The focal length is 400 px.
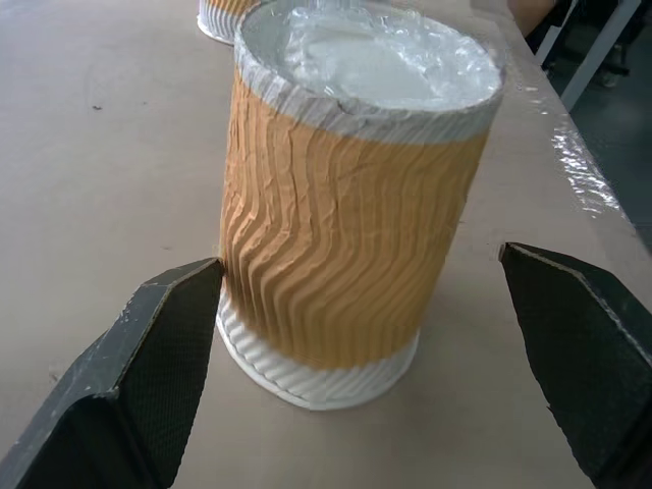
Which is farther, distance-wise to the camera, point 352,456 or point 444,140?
point 352,456

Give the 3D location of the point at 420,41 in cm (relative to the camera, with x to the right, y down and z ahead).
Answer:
(2.2, -4.7, 9.2)

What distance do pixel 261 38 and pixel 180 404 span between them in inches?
2.89

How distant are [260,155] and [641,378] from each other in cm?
7.3

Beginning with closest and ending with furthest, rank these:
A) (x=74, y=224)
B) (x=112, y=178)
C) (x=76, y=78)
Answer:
(x=74, y=224), (x=112, y=178), (x=76, y=78)

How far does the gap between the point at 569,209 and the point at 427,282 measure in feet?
0.458

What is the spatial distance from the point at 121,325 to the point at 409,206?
0.183ft

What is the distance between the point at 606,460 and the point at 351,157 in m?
0.065

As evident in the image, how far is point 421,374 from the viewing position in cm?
12.2

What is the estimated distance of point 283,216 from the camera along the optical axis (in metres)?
0.082

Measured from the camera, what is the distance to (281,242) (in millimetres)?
85

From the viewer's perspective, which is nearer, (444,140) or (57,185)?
(444,140)

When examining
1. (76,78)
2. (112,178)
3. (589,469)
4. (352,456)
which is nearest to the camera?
(589,469)

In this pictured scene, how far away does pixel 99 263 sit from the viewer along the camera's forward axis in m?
0.135

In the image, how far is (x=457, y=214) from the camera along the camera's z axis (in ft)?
0.302

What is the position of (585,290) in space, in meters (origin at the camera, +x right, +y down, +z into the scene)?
(0.046, 0.008, 0.070)

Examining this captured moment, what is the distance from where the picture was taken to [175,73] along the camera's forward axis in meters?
0.234

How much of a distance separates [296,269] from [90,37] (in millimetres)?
259

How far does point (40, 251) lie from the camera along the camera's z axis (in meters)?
0.134

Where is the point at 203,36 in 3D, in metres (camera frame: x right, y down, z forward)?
(-0.086, -0.146, 0.275)

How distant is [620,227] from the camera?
193 mm

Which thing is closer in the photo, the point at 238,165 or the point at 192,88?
the point at 238,165

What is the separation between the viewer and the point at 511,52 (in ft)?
1.100
